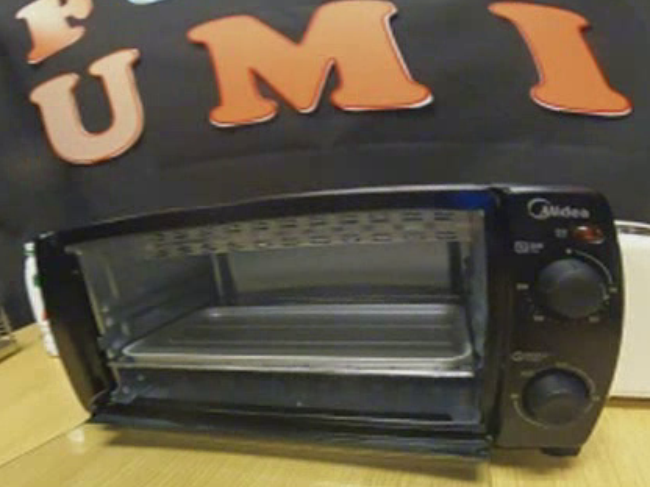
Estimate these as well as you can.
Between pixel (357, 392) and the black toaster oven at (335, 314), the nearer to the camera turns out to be pixel (357, 392).
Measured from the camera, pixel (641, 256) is 32.5 centimeters away.
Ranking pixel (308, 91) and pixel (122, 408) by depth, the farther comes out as pixel (308, 91).
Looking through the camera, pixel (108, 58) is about 90.0 centimeters away.
